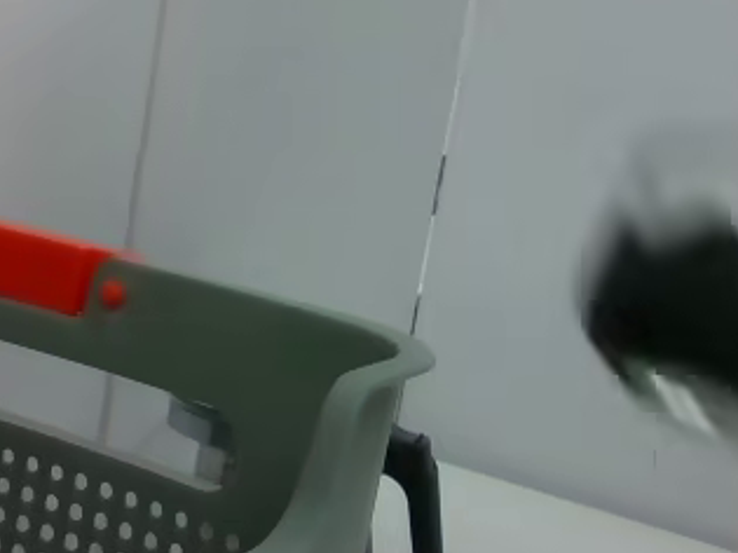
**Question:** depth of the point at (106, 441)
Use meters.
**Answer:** 0.681 m

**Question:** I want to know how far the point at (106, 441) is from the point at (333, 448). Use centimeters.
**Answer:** 38.2 cm

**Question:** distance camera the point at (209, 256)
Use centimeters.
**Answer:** 72.2 cm

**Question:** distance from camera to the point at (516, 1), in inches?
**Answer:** 37.8 in

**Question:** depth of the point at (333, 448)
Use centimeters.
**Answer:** 32.0 cm

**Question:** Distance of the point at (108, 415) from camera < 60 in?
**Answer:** yes

